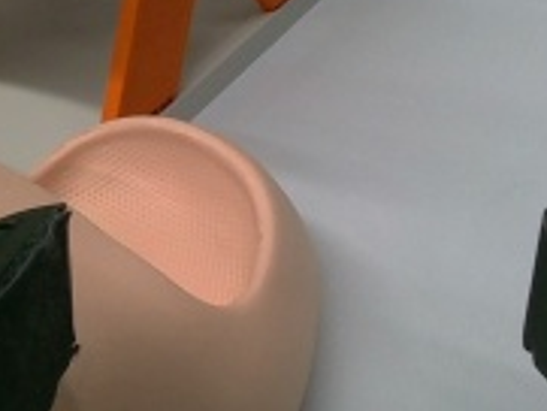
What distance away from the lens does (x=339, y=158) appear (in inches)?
9.01

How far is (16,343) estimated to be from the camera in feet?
0.24

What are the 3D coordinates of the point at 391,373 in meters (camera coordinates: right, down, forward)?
(0.029, 0.041, 0.164)

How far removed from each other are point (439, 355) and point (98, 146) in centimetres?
10.9

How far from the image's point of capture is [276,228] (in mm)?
153

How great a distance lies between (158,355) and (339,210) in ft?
0.34

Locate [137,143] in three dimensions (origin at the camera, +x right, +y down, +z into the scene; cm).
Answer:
(-3.9, -1.8, 18.4)

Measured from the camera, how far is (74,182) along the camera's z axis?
7.47 inches

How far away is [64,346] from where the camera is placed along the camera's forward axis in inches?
3.48

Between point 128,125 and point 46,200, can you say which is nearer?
point 46,200

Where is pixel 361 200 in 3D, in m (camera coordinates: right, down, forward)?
(0.027, -0.002, 0.211)

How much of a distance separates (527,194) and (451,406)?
7.8cm

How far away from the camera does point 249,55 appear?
282 mm

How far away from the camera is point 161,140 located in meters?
0.18

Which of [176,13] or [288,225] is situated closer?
[288,225]

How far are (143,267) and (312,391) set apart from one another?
0.06 metres

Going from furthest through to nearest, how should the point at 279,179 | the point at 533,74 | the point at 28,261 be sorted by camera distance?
the point at 533,74, the point at 279,179, the point at 28,261

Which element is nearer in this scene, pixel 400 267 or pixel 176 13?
pixel 400 267

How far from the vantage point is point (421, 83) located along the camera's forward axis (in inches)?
10.12

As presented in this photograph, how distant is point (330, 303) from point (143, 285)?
2.86 inches

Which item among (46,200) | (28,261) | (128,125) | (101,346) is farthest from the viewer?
(128,125)

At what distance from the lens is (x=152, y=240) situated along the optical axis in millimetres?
182

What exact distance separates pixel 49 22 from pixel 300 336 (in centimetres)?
24.3
